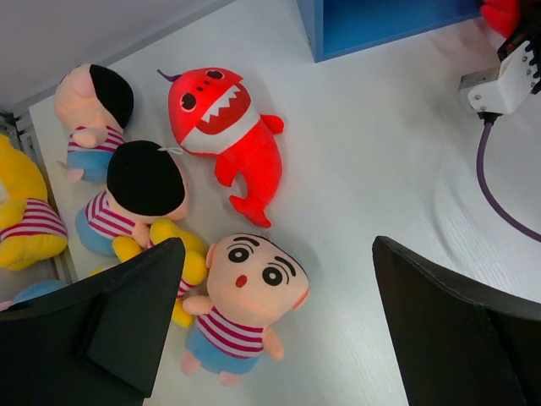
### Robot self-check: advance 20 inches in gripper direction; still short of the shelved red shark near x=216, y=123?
No

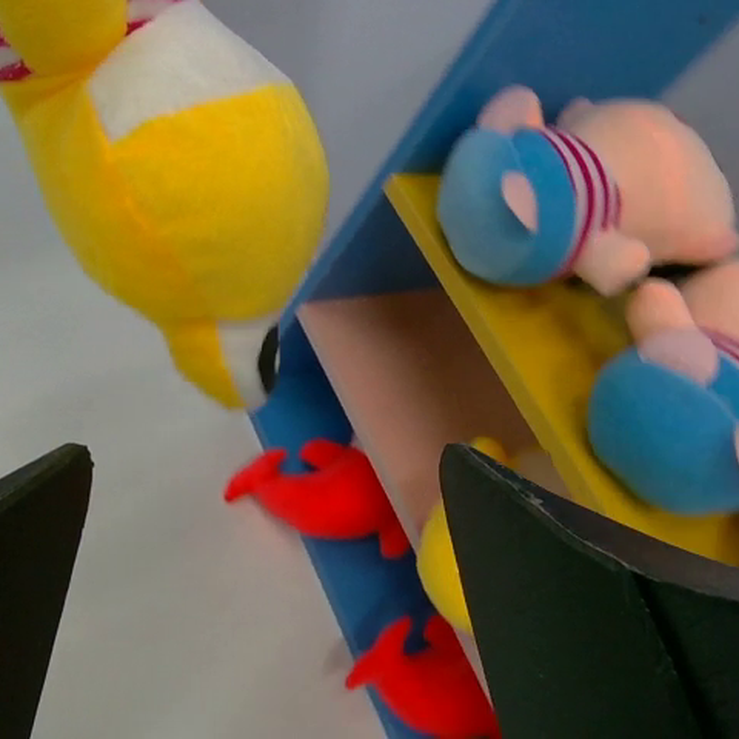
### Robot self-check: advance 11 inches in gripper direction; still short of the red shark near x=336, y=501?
No

